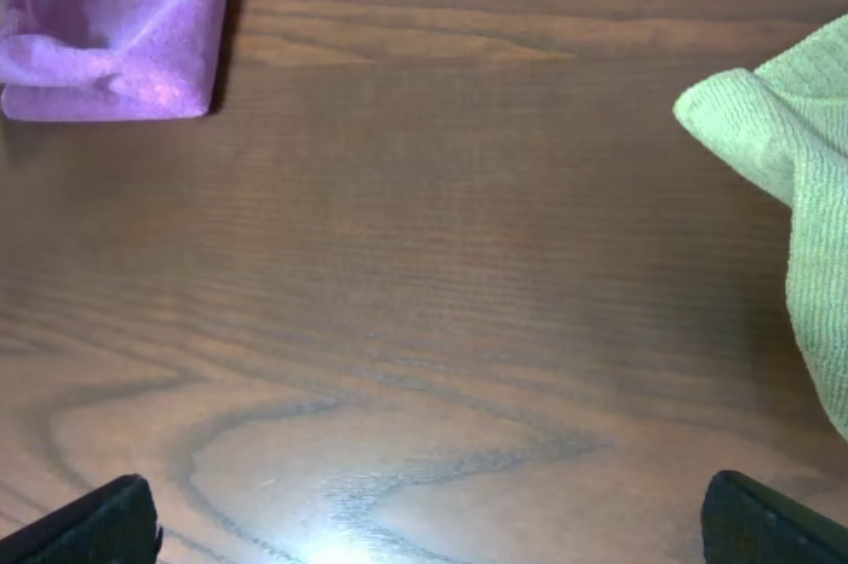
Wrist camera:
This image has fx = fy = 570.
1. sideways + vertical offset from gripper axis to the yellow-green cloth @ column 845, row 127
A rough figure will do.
Right 167 mm; up 45 mm.
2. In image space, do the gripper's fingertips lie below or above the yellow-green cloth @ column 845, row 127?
Below.
